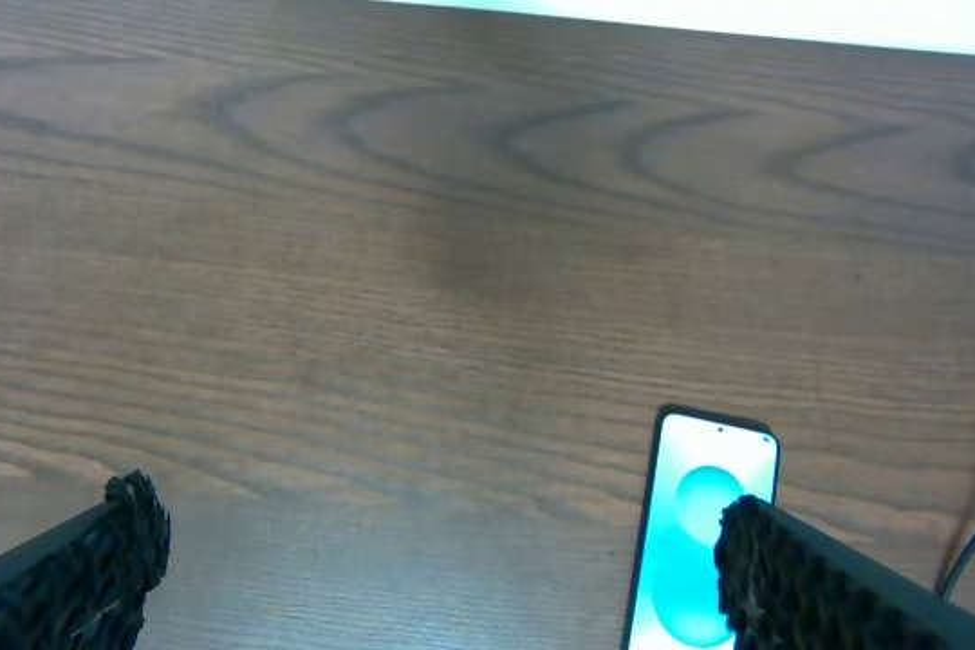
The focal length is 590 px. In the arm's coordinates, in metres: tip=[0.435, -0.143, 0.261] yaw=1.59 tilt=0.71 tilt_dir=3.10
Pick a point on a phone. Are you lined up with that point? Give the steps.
Phone: at (715, 454)
Going straight down, the gripper lands at: (418, 490)
Gap right in the picture ≈ 0.179 m
Gap up in the picture ≈ 0.023 m
Picture right, in the arm's axes = (cos(yaw), sin(yaw)) = (cos(1.59), sin(1.59)) = (-0.019, 1.000)
Picture up, in the arm's axes = (-sin(yaw), cos(yaw)) = (-1.000, -0.019)
Move = gap right × picture right + gap up × picture up = 0.179 × (-0.019, 1.000) + 0.023 × (-1.000, -0.019) = (-0.026, 0.179) m
Goal = tip + move = (0.435, -0.143) + (-0.026, 0.179) = (0.409, 0.036) m
Distance to move = √((-0.026)² + 0.179²) = 0.181 m
Lined up (within 0.02 m)? 0.181 ≥ 0.02, so no
